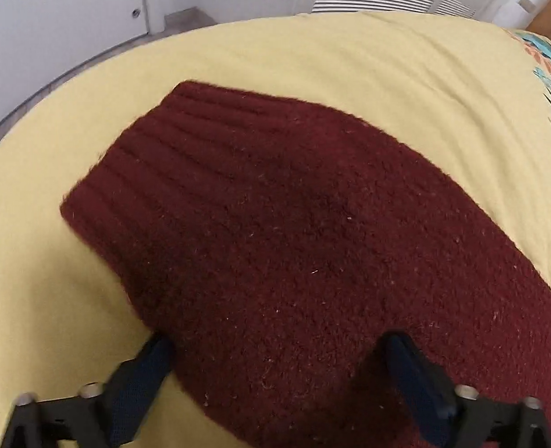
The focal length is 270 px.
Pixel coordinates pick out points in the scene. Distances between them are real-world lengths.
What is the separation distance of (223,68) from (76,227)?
0.16m

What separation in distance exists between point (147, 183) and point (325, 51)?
194 mm

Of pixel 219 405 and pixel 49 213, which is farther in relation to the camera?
pixel 49 213

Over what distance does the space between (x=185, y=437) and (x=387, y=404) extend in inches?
4.09

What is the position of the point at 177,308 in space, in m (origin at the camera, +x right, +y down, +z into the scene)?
(-0.049, 0.041, 0.127)

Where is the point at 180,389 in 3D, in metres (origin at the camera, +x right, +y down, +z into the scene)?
(-0.048, 0.081, 0.114)

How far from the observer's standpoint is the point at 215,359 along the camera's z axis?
11.6cm

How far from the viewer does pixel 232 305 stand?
4.91 inches

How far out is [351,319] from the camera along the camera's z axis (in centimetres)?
12.0

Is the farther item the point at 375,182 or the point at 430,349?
the point at 375,182

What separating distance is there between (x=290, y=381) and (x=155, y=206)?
0.12 meters

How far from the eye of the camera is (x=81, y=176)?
16.0 cm

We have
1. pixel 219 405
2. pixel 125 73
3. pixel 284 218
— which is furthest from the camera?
pixel 125 73

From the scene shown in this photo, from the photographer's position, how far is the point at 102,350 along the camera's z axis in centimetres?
12.3

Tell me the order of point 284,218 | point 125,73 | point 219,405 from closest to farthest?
point 219,405 < point 284,218 < point 125,73

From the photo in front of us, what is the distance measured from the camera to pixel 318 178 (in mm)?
146

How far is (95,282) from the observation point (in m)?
0.14

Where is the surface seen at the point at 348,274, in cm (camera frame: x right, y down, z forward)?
(3.5, 2.4, 12.9)

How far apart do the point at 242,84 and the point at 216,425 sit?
22.3 cm

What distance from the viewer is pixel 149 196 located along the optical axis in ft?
0.50

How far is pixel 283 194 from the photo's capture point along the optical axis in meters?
0.15

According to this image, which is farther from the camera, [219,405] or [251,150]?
[251,150]

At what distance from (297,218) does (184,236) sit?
0.06m
